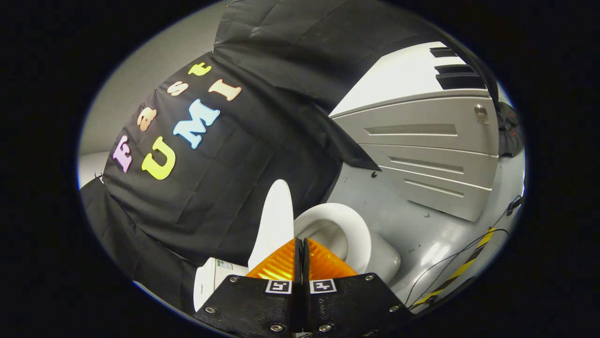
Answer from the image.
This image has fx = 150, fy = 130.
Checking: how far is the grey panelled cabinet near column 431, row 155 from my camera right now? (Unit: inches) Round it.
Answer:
9in
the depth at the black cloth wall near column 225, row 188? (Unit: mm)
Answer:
975mm
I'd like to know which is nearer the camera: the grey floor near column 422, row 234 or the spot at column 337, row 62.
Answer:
The grey floor near column 422, row 234
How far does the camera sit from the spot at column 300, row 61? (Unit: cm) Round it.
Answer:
71cm
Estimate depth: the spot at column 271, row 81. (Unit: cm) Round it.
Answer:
92cm
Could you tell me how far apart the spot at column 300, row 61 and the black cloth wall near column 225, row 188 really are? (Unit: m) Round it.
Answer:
1.09m
